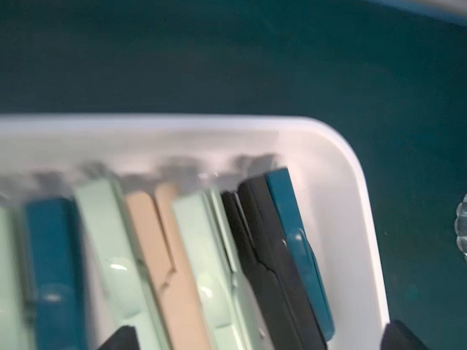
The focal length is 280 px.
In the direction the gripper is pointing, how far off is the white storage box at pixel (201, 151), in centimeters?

Approximately 11.0 cm.

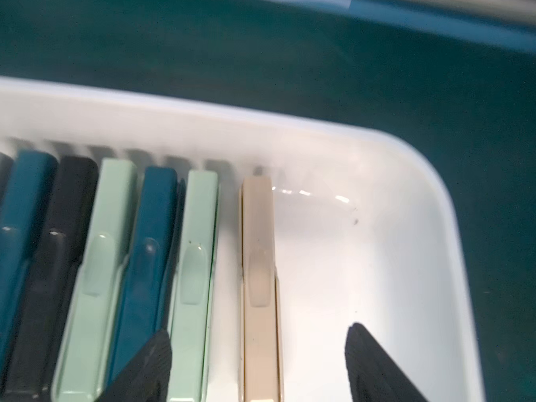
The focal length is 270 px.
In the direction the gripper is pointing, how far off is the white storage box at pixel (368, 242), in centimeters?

Approximately 9.7 cm.

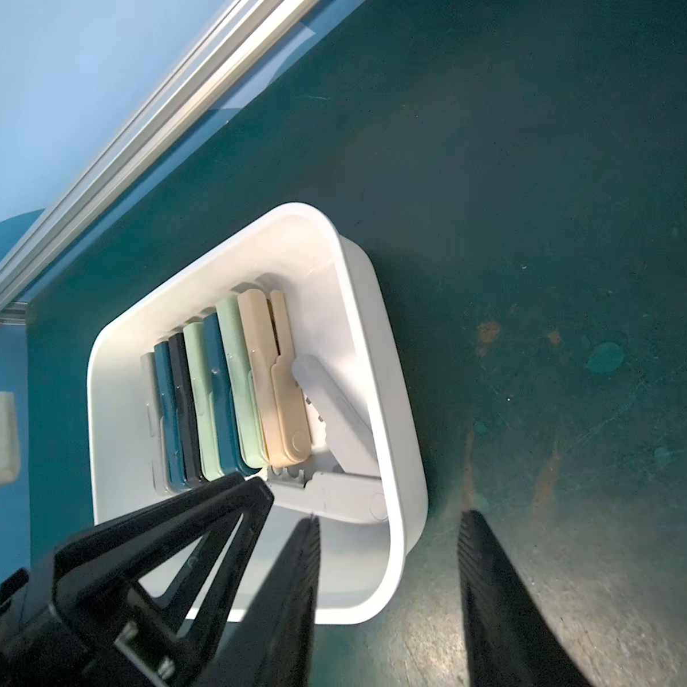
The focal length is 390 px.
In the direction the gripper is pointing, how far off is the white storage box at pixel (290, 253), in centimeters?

Approximately 24.3 cm.

